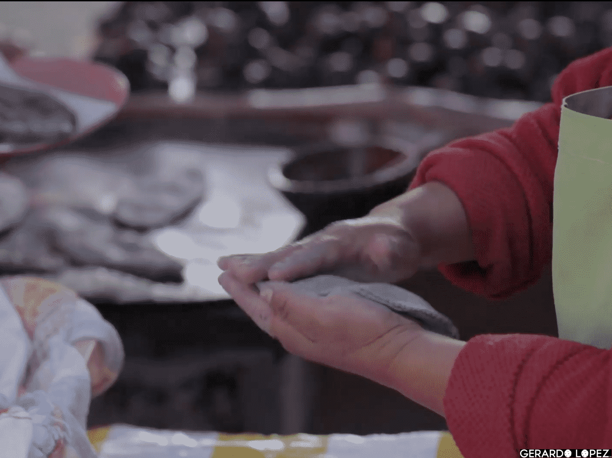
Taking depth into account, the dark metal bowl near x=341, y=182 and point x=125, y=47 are 0.79 m apart.
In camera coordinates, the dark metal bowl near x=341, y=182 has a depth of 1.41 m.
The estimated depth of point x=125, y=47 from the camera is 2.03 m.
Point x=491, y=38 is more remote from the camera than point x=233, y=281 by 1.08 m.
